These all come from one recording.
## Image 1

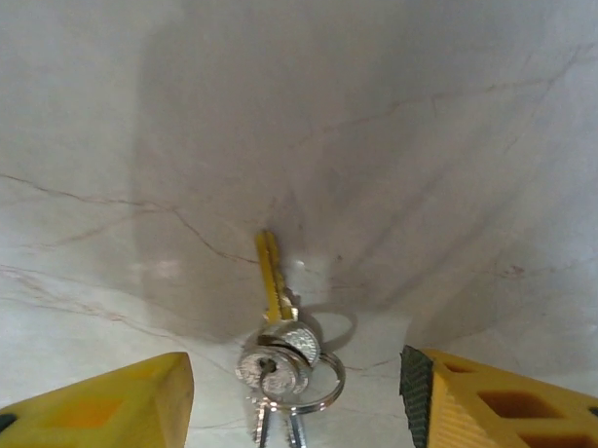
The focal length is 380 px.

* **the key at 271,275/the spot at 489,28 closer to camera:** The spot at 489,28.
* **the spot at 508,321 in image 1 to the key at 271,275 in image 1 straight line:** 56 mm.
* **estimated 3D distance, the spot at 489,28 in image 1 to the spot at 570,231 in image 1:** 44 mm.
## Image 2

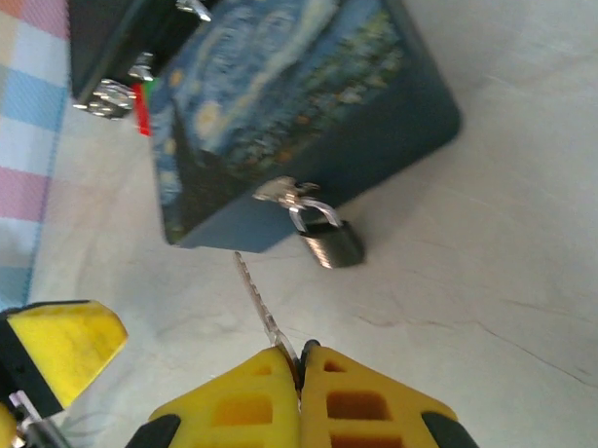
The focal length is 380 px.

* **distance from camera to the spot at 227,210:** 203 mm.
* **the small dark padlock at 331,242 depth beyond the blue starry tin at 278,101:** 30 mm.
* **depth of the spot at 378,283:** 219 mm.
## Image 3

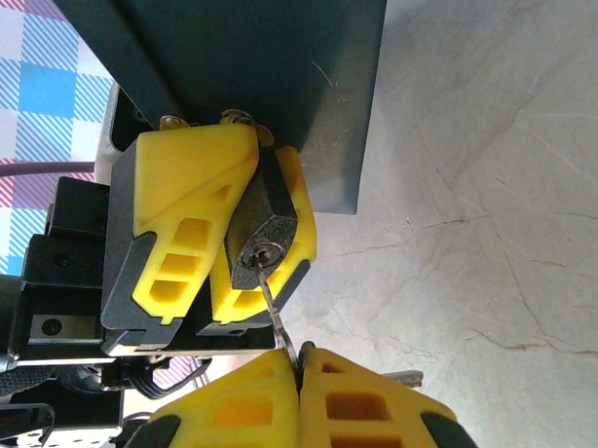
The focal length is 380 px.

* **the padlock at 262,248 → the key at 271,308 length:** 17 mm.
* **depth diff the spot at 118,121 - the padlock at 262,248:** 62 mm.
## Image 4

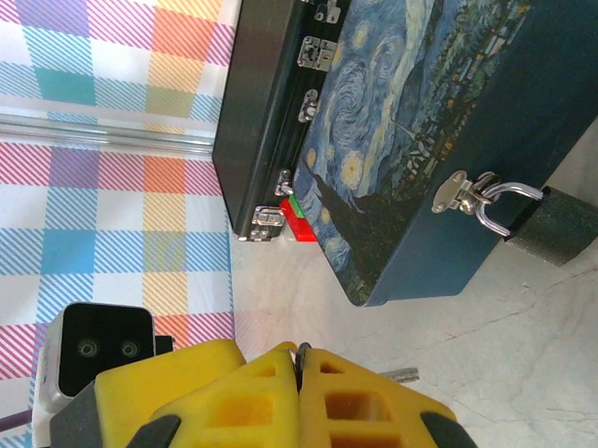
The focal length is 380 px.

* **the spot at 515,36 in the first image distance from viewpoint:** 68 mm.
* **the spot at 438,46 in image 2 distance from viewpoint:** 218 mm.
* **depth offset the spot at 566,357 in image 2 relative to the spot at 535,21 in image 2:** -28 mm.
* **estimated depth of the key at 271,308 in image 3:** 106 mm.
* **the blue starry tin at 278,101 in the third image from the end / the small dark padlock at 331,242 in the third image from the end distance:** 81 mm.
